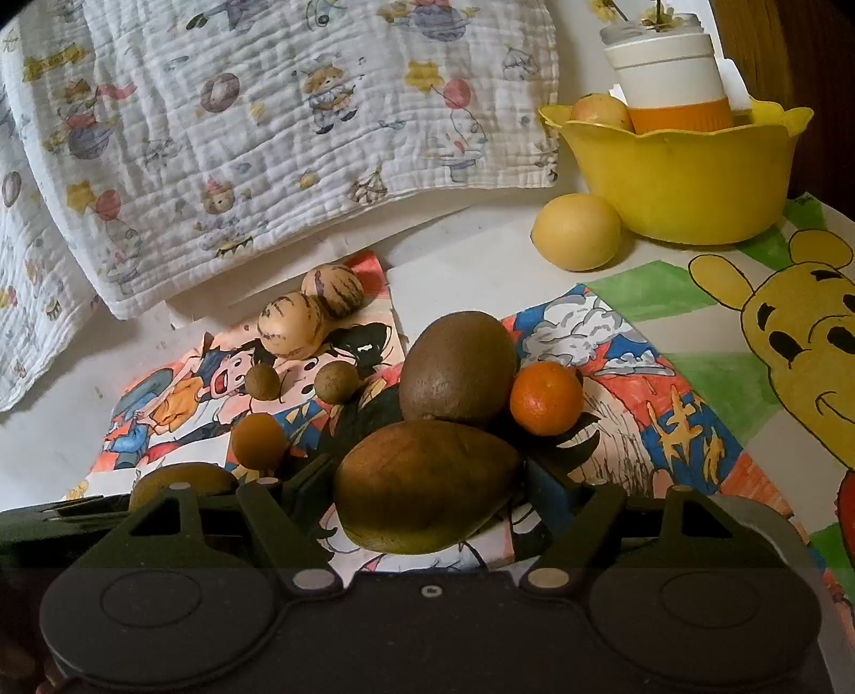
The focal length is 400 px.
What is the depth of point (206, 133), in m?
0.244
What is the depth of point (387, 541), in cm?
11.9
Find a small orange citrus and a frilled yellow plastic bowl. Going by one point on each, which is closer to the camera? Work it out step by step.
Small orange citrus: pixel (548, 401), depth ≈ 16.4 cm
Frilled yellow plastic bowl: pixel (678, 186), depth ≈ 19.0 cm
Comparison: 16.4 < 19.0
Closer to the camera: small orange citrus
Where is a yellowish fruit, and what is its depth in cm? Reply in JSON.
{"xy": [604, 109], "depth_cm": 23.0}
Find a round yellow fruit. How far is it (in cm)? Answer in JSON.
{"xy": [577, 230], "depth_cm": 23.8}
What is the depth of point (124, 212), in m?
0.240
